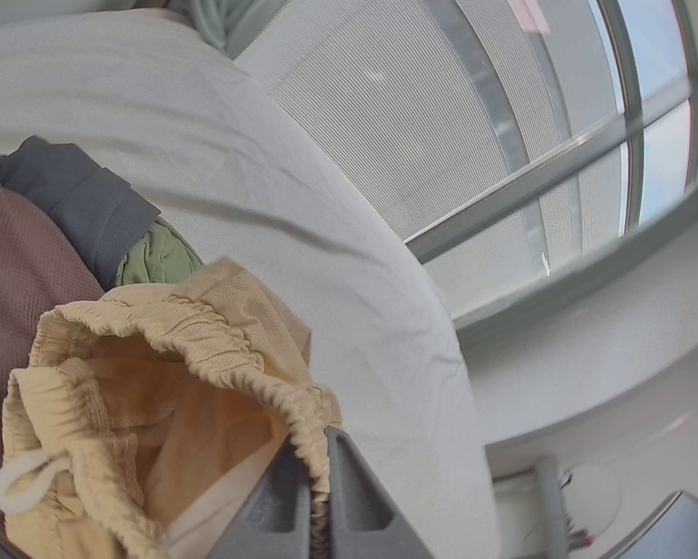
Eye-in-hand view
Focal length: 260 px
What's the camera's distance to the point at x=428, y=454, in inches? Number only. 20.3
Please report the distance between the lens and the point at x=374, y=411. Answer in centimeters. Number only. 42.1
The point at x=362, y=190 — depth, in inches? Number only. 50.6
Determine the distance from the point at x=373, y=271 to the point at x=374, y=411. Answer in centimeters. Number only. 39.3
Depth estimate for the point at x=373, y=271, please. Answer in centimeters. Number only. 72.7
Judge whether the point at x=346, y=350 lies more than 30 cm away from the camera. Yes.
